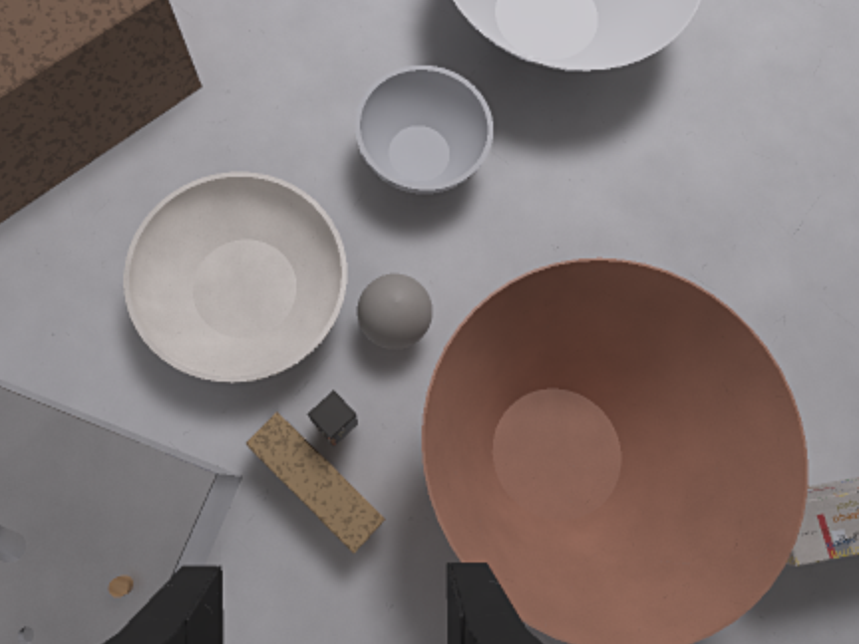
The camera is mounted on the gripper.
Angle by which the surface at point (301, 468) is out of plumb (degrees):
90
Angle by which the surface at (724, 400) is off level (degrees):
61
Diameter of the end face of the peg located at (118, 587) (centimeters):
0.8
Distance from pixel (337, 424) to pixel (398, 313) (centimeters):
6.9
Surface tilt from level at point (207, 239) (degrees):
27
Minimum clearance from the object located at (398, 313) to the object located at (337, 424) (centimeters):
3.8
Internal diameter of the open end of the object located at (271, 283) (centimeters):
11.6
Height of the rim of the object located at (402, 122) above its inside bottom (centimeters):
3.1
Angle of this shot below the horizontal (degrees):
74
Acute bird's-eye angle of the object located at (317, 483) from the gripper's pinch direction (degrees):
44
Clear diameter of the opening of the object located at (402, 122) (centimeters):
7.5
